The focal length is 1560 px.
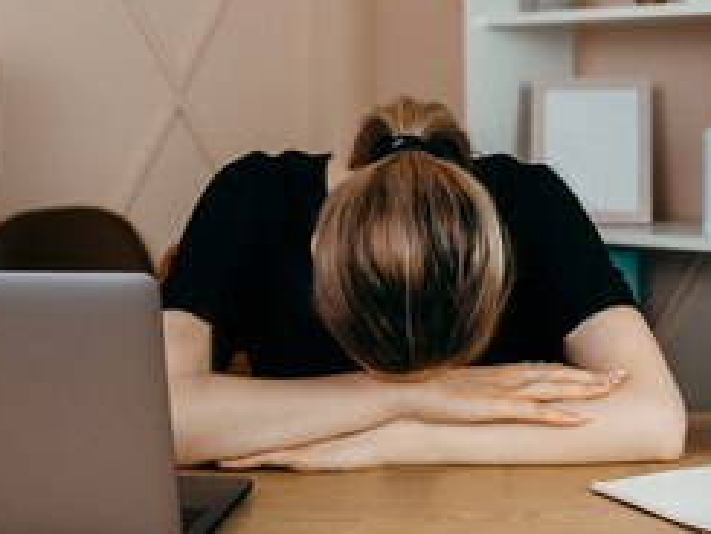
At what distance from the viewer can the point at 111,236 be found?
3217 mm

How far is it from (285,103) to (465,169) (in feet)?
7.24

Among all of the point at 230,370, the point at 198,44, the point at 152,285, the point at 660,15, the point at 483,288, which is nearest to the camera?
the point at 152,285

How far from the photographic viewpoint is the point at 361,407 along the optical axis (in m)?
1.49

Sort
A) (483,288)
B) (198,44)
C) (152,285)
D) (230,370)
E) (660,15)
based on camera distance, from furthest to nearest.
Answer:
(198,44) > (660,15) > (230,370) > (483,288) > (152,285)

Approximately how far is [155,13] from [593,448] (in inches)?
89.3

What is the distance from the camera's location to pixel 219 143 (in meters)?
3.64

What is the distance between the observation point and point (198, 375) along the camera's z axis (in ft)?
5.18

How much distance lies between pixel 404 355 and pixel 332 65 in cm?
242

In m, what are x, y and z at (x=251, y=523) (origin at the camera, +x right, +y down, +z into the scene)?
(-0.09, 0.21, 1.28)

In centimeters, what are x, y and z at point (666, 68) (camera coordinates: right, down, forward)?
(61, -39, 308)

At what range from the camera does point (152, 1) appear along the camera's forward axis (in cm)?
350

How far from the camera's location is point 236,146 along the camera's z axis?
3.68 metres

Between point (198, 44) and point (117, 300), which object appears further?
point (198, 44)

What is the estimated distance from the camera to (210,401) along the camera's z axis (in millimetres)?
1507

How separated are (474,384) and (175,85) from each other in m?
2.17

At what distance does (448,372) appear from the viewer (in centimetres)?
154

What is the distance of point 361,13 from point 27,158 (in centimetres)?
92

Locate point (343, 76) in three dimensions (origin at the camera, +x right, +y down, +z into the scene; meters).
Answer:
(-0.03, -0.46, 3.78)

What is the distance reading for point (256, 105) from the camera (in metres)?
3.70

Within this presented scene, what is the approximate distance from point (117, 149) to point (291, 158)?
5.09 ft

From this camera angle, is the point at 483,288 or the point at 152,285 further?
the point at 483,288

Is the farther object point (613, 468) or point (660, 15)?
point (660, 15)
